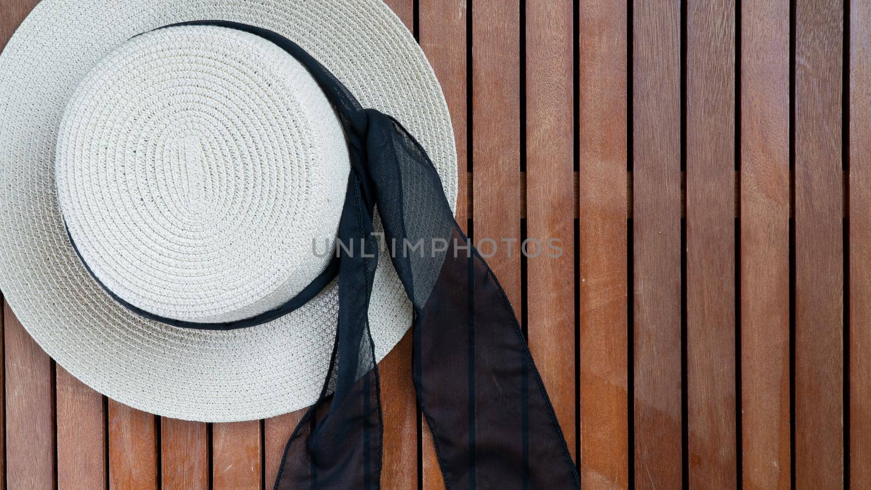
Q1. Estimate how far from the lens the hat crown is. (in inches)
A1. 14.8

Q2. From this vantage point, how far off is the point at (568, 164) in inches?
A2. 19.2

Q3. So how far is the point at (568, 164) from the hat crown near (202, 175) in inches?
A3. 10.5

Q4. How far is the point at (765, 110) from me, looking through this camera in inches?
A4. 19.6

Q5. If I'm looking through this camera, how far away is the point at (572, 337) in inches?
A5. 19.4

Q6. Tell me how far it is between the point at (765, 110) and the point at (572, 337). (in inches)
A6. 9.3

